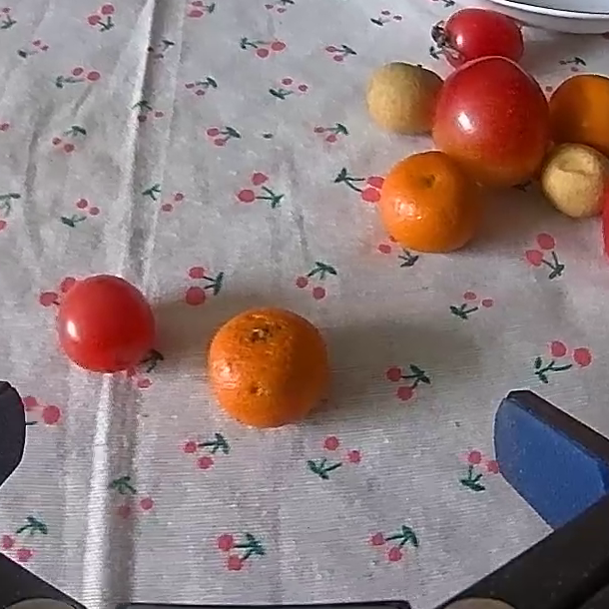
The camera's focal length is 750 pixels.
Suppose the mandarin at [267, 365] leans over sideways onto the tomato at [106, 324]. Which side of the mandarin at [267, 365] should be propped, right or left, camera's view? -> Left.
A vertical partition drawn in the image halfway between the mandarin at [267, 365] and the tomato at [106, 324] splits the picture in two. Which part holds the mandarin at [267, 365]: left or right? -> Right.
